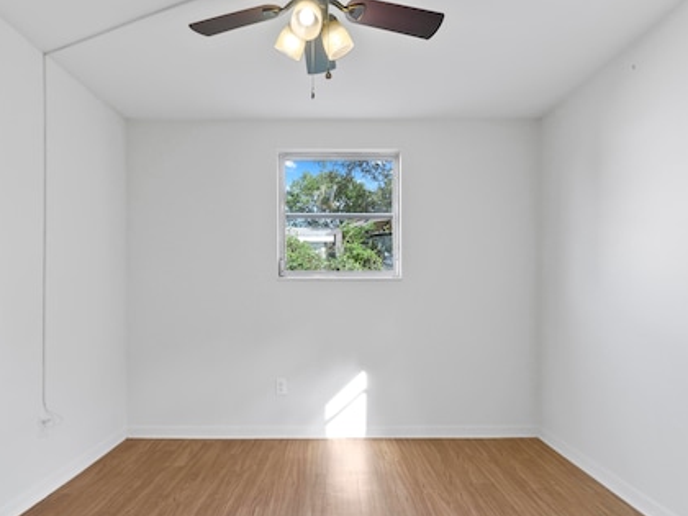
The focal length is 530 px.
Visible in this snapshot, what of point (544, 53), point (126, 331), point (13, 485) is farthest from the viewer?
point (126, 331)

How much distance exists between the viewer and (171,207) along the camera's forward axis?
4116mm

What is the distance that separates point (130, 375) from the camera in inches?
158

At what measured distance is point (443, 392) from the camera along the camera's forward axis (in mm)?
4069

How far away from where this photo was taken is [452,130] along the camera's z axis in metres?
4.21

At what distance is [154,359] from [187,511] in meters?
1.64

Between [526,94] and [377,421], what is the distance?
2.61m

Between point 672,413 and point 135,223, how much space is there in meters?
3.71

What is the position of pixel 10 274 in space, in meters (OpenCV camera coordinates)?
(-1.68, 0.09, 2.62)

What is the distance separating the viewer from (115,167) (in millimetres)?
3932

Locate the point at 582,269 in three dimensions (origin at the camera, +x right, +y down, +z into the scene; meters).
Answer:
(1.55, 0.08, 3.47)

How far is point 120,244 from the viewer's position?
3988 mm

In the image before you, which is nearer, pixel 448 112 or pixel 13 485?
pixel 13 485

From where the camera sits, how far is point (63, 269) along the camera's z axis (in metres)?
3.14

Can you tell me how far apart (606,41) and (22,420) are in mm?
3674

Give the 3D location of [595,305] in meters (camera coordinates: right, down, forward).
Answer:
(1.55, 0.30, 3.28)

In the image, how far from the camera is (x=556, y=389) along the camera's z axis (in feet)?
12.5

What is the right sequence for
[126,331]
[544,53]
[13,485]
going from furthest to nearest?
1. [126,331]
2. [544,53]
3. [13,485]

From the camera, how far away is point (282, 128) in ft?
13.7

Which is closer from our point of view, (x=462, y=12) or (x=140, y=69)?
(x=462, y=12)

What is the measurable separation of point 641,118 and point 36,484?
12.4ft

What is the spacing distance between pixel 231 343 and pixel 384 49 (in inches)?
93.6

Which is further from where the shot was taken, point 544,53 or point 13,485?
point 544,53
